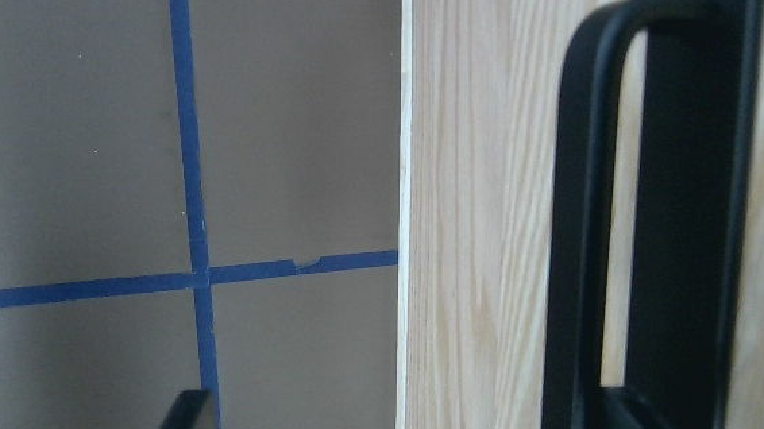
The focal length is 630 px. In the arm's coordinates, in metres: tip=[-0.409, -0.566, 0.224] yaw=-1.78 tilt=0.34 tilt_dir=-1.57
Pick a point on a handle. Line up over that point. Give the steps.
Handle: pixel (575, 269)
Where the gripper would land: (262, 272)
Offset right in the picture ≈ 0.030 m
Offset up in the picture ≈ 0.038 m
Picture right, in the arm's axes = (cos(yaw), sin(yaw)) = (cos(-1.78), sin(-1.78)) = (-0.208, -0.978)
Picture up, in the arm's axes = (-sin(yaw), cos(yaw)) = (0.978, -0.208)
Move = offset right * picture right + offset up * picture up = 0.030 * (-0.208, -0.978) + 0.038 * (0.978, -0.208) = (0.031, -0.037) m
New position = tip + move = (-0.409, -0.566) + (0.031, -0.037) = (-0.378, -0.603) m
Length of the move = sqrt(0.031^2 + (-0.037)^2) = 0.048 m
Lined up before moving (within 0.02 m)? 0.048 >= 0.02, so no
